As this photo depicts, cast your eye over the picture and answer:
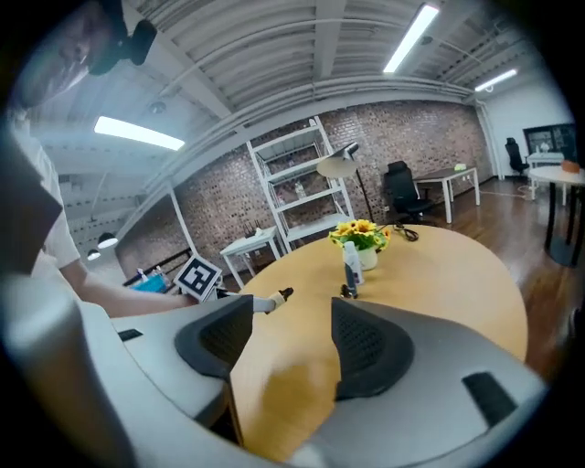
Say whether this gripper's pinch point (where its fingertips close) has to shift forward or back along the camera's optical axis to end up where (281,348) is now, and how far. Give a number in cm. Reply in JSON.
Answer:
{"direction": "forward", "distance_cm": 17.2}

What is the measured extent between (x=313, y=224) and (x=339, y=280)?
1817 millimetres

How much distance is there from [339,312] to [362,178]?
2693 millimetres

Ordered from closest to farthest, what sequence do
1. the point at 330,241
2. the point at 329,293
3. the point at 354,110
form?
the point at 329,293
the point at 330,241
the point at 354,110

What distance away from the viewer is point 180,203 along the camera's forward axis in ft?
8.819

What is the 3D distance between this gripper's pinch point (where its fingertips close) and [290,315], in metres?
0.352

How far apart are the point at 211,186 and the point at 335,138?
257.9 centimetres

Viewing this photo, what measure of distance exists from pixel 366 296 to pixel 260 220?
7.941ft

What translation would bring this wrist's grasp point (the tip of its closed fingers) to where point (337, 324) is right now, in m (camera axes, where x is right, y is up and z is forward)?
(0.041, -0.016, -0.023)

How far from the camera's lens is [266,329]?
0.356 meters

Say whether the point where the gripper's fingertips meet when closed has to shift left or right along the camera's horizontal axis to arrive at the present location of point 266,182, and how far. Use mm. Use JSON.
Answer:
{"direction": "left", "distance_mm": 311}

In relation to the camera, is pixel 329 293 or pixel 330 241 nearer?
pixel 329 293

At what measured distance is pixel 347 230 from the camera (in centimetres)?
44.7

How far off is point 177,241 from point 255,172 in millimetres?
2635

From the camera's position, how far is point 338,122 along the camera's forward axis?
2.072 metres

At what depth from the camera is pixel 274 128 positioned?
2167 millimetres

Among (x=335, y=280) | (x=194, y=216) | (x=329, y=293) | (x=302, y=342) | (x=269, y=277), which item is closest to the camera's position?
(x=302, y=342)

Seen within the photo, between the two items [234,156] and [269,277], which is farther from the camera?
[234,156]

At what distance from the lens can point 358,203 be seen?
2338 mm

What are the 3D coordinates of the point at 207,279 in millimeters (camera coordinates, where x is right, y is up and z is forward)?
(-145, -89, 213)

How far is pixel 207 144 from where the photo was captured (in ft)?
6.840

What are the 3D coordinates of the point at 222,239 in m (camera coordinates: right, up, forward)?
(-1.431, -0.244, 2.771)

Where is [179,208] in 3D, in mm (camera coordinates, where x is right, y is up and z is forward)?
(-2566, 461, 2702)

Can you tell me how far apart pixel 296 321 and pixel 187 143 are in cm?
297.5

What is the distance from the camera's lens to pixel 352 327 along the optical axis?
6.8cm

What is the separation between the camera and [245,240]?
2125mm

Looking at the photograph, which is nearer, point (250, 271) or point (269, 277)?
point (269, 277)
